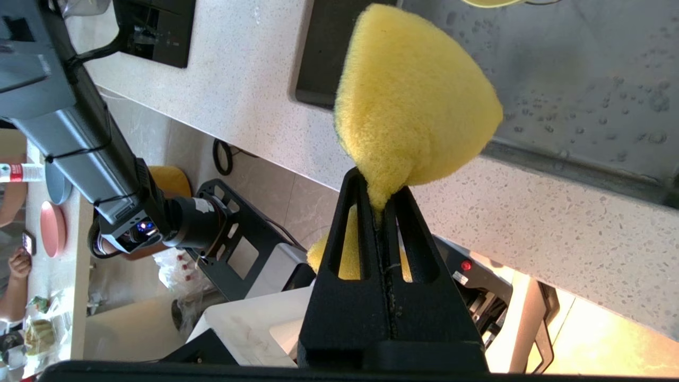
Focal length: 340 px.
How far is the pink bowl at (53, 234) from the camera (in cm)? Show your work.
True size ≈ 19.0 cm
Edges: (51, 202), (55, 256)
Size in pixels = √((55 − 51)² + (256 − 202)²) = 54 px
Depth = focal length × true size / size in pixels = 340 × 19.0 / 54 = 119.6 cm
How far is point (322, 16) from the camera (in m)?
0.51
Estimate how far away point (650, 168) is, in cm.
43.6
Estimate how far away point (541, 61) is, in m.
0.51
